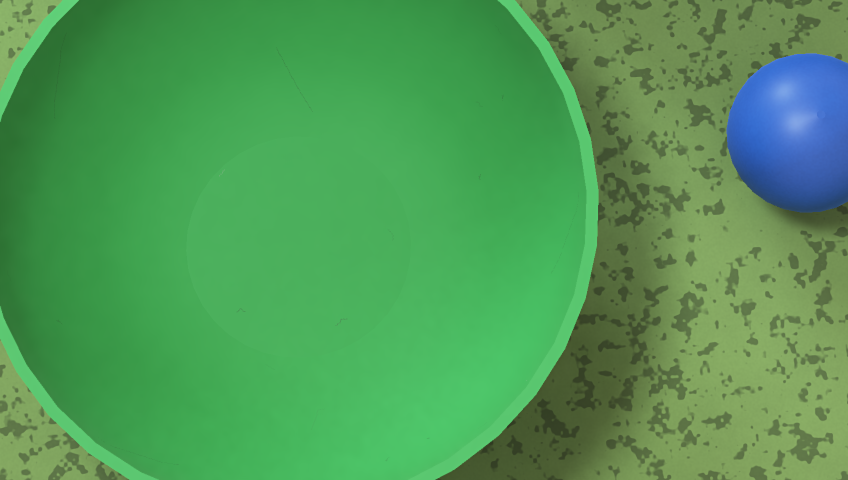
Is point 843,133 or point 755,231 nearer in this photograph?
point 843,133

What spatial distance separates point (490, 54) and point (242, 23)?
69 mm

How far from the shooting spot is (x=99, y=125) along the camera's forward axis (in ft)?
1.974

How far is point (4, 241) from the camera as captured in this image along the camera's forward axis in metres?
0.570

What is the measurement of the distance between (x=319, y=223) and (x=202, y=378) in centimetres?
5.3

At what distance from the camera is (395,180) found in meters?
0.619

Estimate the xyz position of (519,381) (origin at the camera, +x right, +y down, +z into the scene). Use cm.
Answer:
(2.4, 3.6, 56.6)

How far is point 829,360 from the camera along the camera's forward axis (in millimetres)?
614

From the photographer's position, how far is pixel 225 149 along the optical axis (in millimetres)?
620

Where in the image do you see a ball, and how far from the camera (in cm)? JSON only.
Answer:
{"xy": [793, 133], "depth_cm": 58.4}

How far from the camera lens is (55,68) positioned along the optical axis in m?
0.579

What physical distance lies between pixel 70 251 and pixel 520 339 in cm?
12.2

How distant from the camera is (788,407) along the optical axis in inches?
24.10

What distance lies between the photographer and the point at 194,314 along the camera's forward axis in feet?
2.006

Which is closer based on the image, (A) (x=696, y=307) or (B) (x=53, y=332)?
(B) (x=53, y=332)

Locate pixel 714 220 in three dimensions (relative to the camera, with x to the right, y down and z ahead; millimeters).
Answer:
(80, -5, 621)

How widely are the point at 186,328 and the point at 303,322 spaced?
0.032 m
